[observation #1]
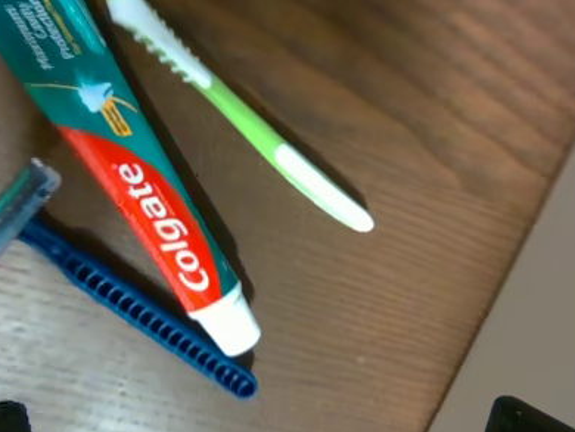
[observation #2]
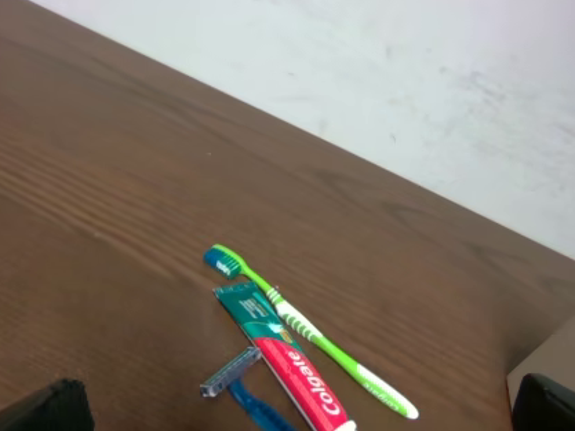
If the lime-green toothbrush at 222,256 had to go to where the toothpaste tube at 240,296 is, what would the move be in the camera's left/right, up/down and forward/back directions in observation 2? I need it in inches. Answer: right 0.7 in, down 1.0 in and back 1.1 in
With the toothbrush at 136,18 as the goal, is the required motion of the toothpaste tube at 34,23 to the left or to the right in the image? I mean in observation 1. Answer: right
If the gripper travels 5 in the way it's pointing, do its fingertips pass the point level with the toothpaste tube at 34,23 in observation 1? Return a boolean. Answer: true
